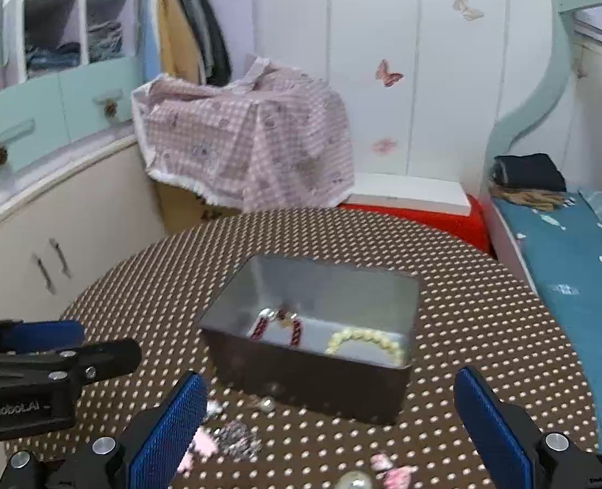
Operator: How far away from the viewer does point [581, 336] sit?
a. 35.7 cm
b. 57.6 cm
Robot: b.
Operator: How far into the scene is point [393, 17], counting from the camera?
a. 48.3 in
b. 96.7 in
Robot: a.
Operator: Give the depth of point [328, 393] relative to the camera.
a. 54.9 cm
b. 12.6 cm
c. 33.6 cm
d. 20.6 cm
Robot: d.
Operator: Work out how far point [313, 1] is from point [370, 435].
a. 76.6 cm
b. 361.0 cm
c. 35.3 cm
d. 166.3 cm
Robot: d.
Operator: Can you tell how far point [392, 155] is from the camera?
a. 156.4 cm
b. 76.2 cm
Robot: a.
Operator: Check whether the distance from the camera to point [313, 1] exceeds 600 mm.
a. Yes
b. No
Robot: a.
